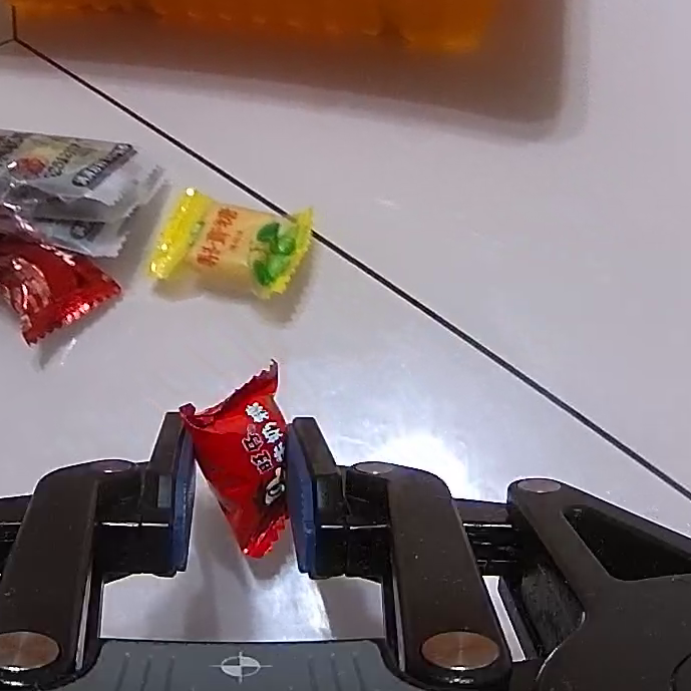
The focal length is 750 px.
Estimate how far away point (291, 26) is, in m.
0.289
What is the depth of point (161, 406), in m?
0.207
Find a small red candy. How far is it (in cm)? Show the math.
Position in the image: (238, 436)
Endpoints: (230, 395), (278, 534)
Apparent size = sqrt((278 - 230)^2 + (534 - 395)^2) = 147 px
True size ≈ 2.8 cm
Distance from the camera = focal length * true size / apparent size = 750 * 2.8 / 147 = 14.3 cm
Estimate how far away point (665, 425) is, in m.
0.177
